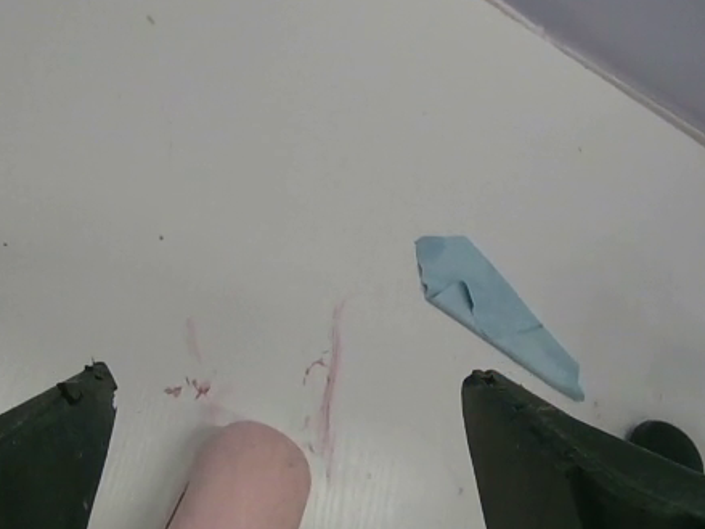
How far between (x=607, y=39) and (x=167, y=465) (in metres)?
0.576

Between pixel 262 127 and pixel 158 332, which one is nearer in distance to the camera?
pixel 158 332

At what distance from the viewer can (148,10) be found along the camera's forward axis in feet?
1.320

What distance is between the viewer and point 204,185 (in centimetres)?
38.1

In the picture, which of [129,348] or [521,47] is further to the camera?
[521,47]

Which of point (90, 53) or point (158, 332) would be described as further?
point (90, 53)

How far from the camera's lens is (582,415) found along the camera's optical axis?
0.486 meters

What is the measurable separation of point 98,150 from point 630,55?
540 millimetres

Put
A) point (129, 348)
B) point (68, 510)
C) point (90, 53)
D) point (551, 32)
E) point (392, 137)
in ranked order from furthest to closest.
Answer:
point (551, 32) > point (392, 137) > point (90, 53) > point (129, 348) > point (68, 510)

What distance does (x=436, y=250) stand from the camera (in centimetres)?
46.1

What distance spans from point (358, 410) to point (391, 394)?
0.089ft

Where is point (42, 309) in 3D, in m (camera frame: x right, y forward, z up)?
(-0.157, 0.308, -0.023)

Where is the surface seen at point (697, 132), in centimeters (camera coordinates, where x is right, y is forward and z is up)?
(38.0, 72.0, 14.4)

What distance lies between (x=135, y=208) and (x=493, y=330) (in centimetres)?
26.3

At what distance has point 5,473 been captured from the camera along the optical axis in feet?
0.302

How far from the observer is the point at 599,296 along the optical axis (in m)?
0.544

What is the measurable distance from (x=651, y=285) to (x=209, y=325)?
1.397ft

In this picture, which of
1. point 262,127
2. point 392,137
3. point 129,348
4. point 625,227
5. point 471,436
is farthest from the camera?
point 625,227

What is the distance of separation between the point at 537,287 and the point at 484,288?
0.061m

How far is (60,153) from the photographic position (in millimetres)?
340

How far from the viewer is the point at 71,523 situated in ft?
0.384

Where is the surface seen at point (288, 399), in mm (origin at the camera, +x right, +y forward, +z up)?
(-38, 363, -79)

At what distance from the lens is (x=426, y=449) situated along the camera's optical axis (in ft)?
1.319
